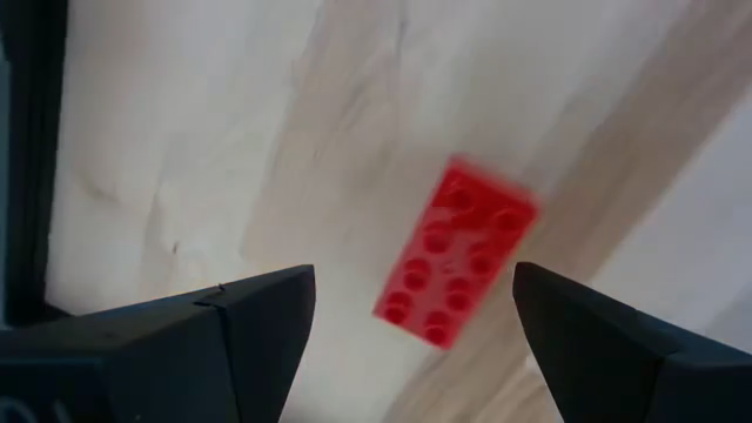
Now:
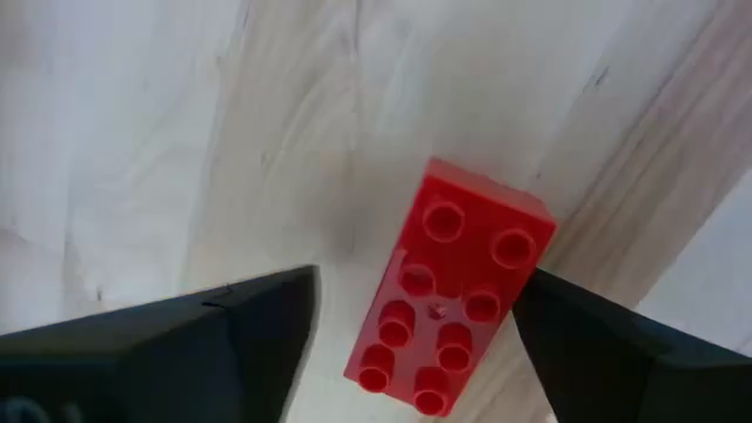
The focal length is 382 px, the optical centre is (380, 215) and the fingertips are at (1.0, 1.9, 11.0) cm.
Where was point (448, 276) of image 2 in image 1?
[458, 241]
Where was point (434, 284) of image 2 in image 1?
[447, 247]
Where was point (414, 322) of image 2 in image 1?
[429, 274]
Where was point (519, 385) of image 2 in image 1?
[506, 328]
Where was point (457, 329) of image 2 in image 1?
[462, 281]
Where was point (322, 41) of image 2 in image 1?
[371, 61]
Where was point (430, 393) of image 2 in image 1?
[437, 328]
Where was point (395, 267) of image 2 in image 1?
[419, 231]
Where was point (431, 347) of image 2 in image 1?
[441, 293]
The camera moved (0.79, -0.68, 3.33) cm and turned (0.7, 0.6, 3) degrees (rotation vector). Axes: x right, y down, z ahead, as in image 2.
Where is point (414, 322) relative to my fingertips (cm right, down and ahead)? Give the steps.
Same point in image 1: (429, 274)
Lens distortion: small
Without the rotation = (429, 274) rotated by (-0.7, -0.6, -3) degrees = (428, 276)
Shift in y = 276 − 322 = -46 px
Pixels from centre = 276 − 215 = 61 px
Depth = (focal length × move down − pixels from centre × move ahead) / shift = (382 × (-0.68) − 61 × 3.33) / (-46) = (-259.76 − 203.13) / (-46) = -462.89 / (-46) = 10.1 cm
Right of the camera = (x − centre x) × depth / focal length = (414 − 380) × 10.1 / 382 = 0.9 cm
Down from the camera = (y − centre y) × depth / focal length = (322 − 215) × 10.1 / 382 = 2.8 cm
Offset = (right, down, depth) − fingertips = (0.9, 2.8, 10.1) − (1.0, 1.9, 11.0) = (-0.1, 0.9, -0.9) cm
Between the fingers? yes
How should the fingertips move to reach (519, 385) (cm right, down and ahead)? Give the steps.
Same point in image 1: (506, 328)
Lens distortion: small
Without the rotation = (506, 328) rotated by (-0.7, -0.6, -3) degrees = (508, 326)
Shift in y = 326 − 385 = -59 px
Pixels from centre = 326 − 215 = 111 px
Depth = (focal length × move down − pixels from centre × move ahead) / shift = (382 × (-0.68) − 111 × 3.33) / (-59) = (-259.76 − 369.63) / (-59) = -629.39 / (-59) = 10.7 cm
Right of the camera = (x − centre x) × depth / focal length = (519 − 380) × 10.7 / 382 = 3.9 cm
Down from the camera = (y − centre y) × depth / focal length = (385 − 215) × 10.7 / 382 = 4.8 cm
Offset = (right, down, depth) − fingertips = (3.9, 4.8, 10.7) − (1.0, 1.9, 11.0) = (2.9, 2.9, -0.3) cm
Between the fingers? no
